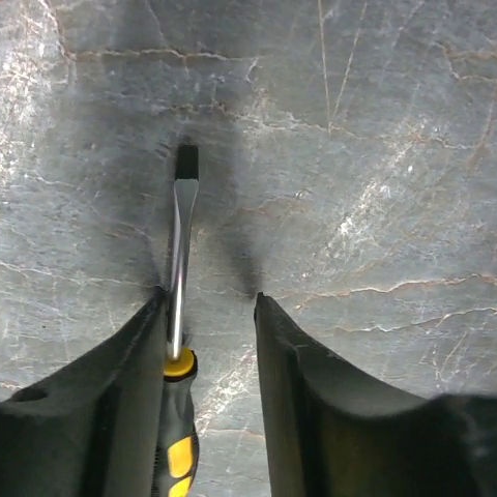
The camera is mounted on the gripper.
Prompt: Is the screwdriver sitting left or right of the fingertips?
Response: Left

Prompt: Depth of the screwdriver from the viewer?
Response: 158 millimetres

